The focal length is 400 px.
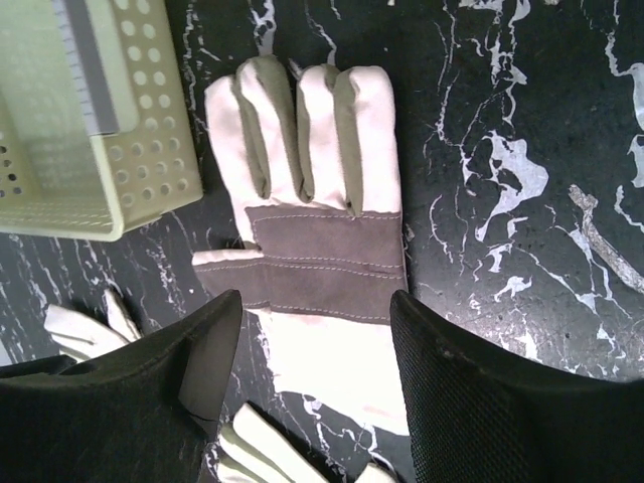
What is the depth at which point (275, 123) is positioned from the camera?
24.2 cm

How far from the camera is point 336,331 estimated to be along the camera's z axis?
27.6 centimetres

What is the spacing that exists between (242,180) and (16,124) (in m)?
0.316

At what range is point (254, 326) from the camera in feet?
1.109

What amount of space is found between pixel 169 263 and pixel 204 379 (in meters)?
0.290

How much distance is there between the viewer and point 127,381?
6.4 centimetres

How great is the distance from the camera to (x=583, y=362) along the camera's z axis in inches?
8.36

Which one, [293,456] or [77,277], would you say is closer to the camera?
[293,456]

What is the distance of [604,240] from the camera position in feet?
0.620

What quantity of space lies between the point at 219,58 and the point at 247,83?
0.049 metres

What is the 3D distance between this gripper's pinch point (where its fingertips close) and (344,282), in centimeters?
11.3

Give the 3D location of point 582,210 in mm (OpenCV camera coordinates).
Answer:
(126, -17, 190)

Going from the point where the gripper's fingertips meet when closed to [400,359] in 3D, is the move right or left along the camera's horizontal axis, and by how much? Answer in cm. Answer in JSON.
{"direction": "right", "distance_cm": 2.8}

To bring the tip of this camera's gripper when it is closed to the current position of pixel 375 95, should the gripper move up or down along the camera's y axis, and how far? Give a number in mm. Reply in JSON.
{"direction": "up", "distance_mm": 96}

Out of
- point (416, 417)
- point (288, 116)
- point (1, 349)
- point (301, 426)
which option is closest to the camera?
point (416, 417)

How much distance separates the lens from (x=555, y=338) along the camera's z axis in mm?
215

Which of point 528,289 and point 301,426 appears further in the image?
point 301,426

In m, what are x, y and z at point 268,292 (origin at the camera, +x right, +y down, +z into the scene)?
(-0.040, 0.034, 0.292)

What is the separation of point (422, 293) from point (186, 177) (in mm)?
187

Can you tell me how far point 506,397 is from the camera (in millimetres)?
57

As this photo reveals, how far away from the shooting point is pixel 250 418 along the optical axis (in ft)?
1.218

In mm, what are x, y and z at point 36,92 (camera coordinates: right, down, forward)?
(-279, -150, 380)

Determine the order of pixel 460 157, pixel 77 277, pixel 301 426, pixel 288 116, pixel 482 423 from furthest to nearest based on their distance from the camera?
pixel 77 277, pixel 301 426, pixel 288 116, pixel 460 157, pixel 482 423

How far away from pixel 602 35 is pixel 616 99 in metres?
0.027

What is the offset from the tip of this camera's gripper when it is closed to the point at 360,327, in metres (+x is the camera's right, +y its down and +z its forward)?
(0.028, 0.035, 0.116)

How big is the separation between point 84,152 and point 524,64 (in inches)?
14.78

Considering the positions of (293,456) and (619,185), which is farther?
(293,456)
